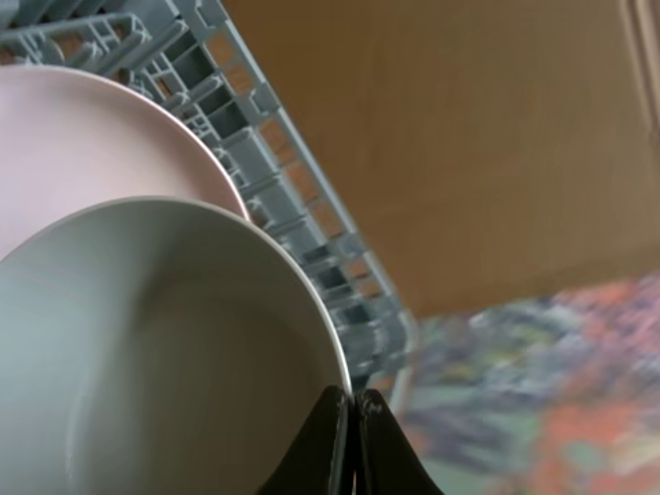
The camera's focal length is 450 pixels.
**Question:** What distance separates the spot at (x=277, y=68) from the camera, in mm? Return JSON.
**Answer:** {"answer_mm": 641}

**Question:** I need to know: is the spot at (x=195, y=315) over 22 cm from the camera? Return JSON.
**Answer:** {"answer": false}

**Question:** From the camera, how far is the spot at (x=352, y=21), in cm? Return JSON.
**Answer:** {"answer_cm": 57.1}

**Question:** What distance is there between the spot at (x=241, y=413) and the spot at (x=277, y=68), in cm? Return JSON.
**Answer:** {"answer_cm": 59.6}

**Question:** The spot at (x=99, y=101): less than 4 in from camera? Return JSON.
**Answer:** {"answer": false}

